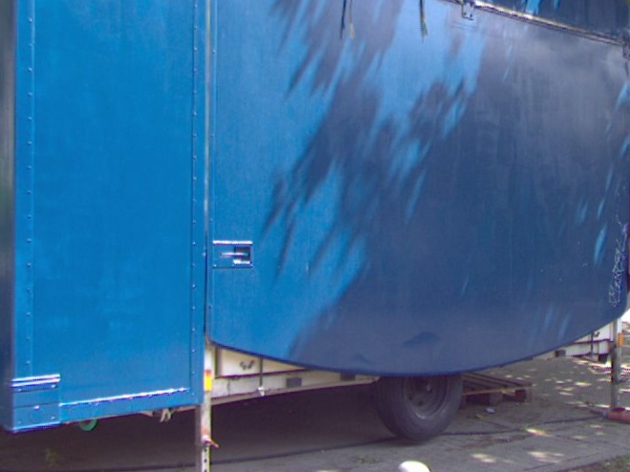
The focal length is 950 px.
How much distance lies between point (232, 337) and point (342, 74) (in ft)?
4.94

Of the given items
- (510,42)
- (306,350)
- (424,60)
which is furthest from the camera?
(510,42)

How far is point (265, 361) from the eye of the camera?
4.89 metres

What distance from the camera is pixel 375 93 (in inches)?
209

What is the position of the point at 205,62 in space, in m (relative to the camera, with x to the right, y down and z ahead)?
(-0.53, -0.80, 4.60)

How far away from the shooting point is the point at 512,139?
6050mm

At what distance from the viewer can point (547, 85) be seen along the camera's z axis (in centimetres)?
626

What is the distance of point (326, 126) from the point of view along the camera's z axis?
511 cm

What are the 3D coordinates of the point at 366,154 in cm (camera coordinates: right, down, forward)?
(29, -44, 524)

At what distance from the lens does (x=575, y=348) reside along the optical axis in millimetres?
6682

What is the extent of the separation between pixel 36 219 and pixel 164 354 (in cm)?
86

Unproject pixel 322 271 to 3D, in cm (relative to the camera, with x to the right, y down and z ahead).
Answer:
(4, 18, 504)

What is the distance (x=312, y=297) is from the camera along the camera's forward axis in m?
5.03

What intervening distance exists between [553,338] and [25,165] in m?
3.72

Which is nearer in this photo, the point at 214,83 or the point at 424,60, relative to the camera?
the point at 214,83

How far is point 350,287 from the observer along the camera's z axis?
5199mm

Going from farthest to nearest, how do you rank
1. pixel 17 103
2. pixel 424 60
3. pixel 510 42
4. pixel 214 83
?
pixel 510 42 > pixel 424 60 > pixel 214 83 > pixel 17 103

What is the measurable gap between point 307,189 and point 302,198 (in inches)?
2.1

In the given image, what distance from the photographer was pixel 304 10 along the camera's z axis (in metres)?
4.98

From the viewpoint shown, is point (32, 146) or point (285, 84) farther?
point (285, 84)

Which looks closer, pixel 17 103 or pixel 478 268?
pixel 17 103

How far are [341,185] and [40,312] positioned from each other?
5.79ft

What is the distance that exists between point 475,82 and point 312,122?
131 centimetres
